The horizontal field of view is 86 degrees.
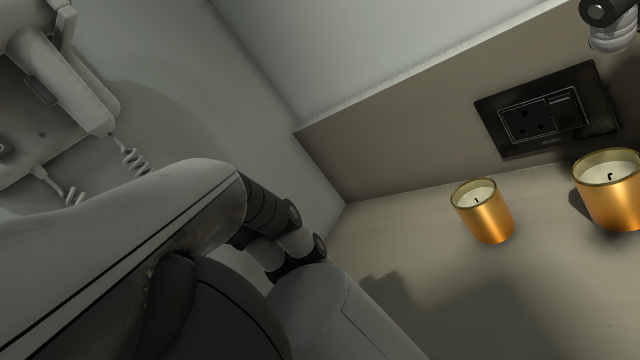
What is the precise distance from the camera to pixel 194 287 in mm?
97

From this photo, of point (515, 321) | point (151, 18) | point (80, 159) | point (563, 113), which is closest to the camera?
point (515, 321)

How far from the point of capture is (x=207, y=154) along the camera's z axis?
50.5 centimetres

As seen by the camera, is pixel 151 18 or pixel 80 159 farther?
pixel 151 18

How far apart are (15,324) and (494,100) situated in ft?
1.458

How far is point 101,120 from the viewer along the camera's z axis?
345 millimetres

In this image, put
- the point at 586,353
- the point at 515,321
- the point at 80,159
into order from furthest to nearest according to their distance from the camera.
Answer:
the point at 80,159
the point at 515,321
the point at 586,353

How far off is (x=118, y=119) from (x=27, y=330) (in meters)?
0.434

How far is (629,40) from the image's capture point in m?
0.185

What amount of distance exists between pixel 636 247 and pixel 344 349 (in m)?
0.280

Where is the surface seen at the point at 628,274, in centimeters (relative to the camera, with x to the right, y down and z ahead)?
(25.0, 7.6, 27.7)

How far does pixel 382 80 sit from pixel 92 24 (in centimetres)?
38.9

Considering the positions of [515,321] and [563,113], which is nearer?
[515,321]

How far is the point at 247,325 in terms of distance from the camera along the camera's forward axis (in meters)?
0.100

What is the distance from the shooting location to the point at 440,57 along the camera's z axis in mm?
422

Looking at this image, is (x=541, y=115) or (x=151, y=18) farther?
(x=151, y=18)

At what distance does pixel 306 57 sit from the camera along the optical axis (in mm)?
537

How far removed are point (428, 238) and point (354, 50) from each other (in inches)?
11.10

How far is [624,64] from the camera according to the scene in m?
0.328

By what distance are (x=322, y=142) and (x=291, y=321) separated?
43.2 centimetres

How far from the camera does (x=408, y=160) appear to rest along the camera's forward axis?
53.2cm

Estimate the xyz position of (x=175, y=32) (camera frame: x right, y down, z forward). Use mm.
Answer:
(-215, -219, 509)

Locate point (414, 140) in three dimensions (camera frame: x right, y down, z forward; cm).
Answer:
(13.9, -5.8, 50.2)
